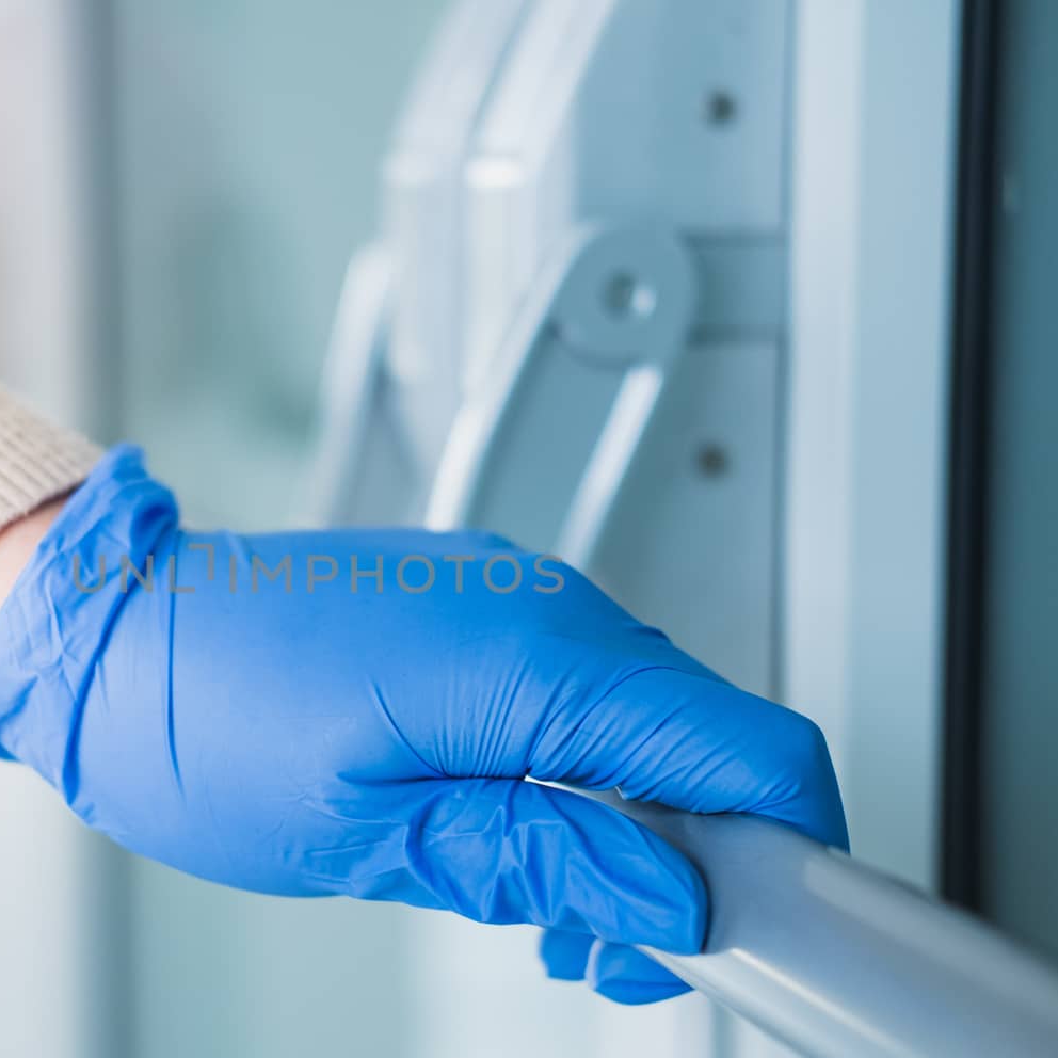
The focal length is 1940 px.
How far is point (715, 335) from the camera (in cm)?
40.8
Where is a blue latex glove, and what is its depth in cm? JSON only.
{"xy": [379, 722], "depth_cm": 30.3}
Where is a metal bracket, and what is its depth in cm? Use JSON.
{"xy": [571, 389], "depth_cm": 41.1}
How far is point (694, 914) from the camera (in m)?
0.27
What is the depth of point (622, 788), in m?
0.30
